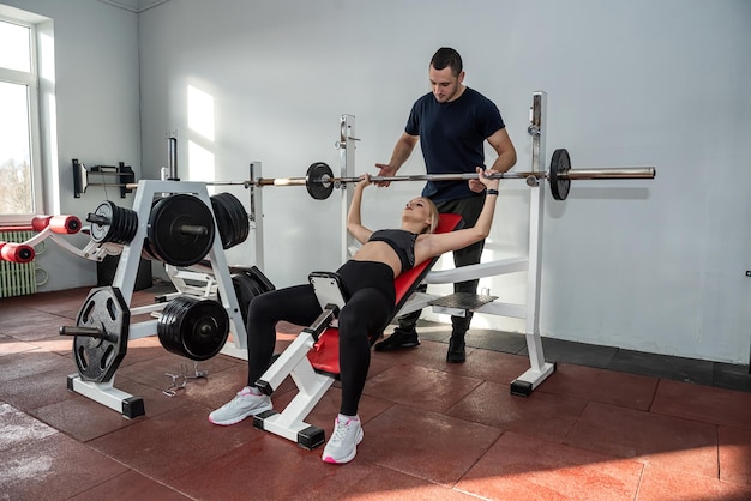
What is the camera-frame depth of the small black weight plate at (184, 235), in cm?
225.0
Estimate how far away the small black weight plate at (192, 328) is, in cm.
214.6
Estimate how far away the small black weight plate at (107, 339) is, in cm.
211.3
